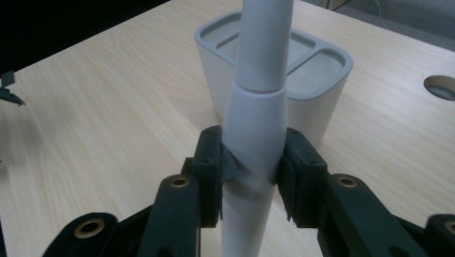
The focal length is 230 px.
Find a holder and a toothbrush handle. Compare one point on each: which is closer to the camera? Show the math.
Holder: pixel (316, 96), depth ~ 17.0 cm
Toothbrush handle: pixel (255, 129), depth ~ 7.9 cm
Compare the depths: 7.9 < 17.0
Closer to the camera: toothbrush handle
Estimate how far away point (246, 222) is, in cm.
11.0
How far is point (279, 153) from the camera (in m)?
0.088
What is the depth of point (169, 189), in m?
0.066
